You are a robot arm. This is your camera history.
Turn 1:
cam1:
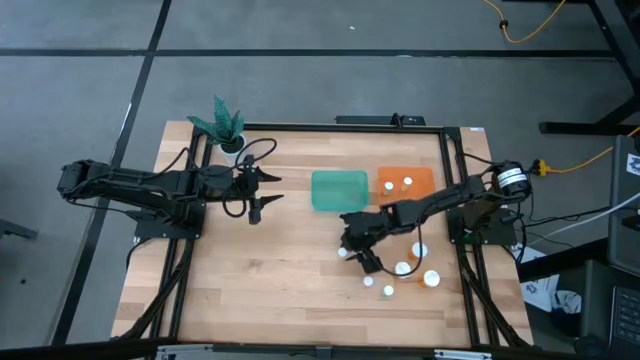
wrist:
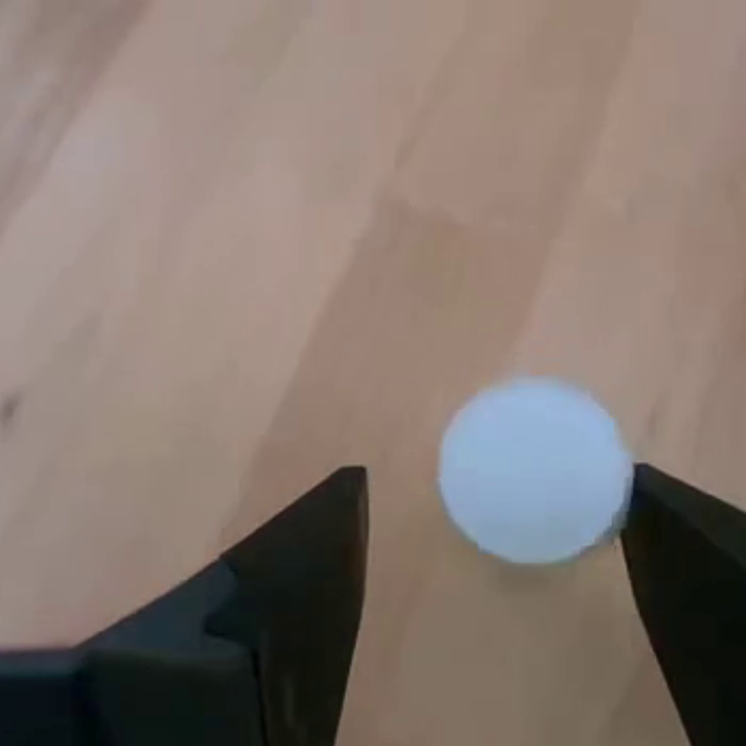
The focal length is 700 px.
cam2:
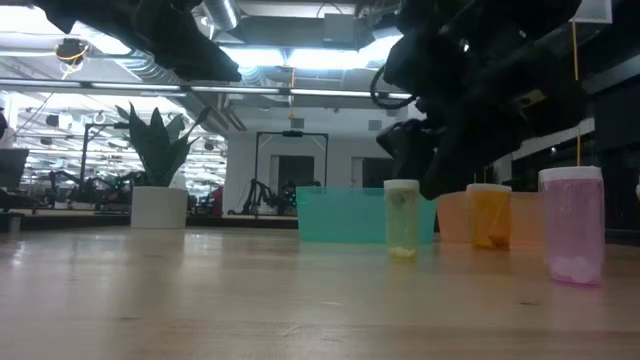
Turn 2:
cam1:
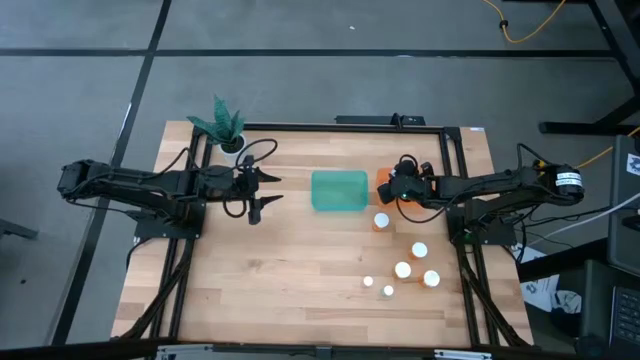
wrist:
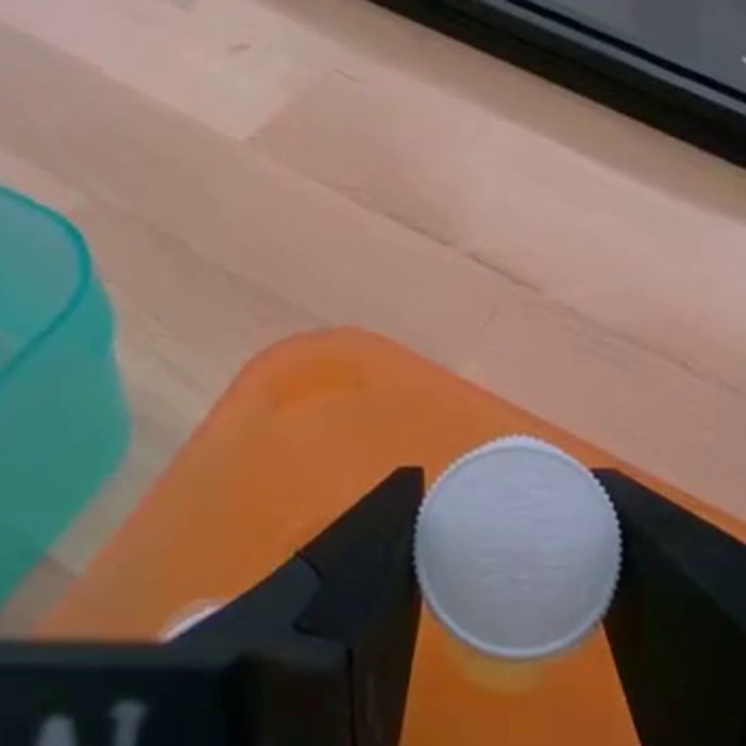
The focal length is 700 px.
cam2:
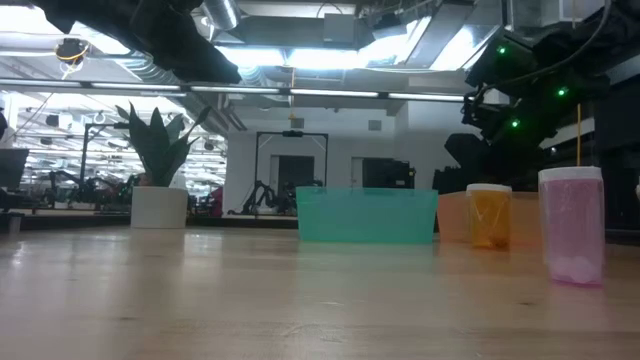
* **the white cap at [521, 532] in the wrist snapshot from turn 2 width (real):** 26 mm
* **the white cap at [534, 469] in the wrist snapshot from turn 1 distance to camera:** 90 mm
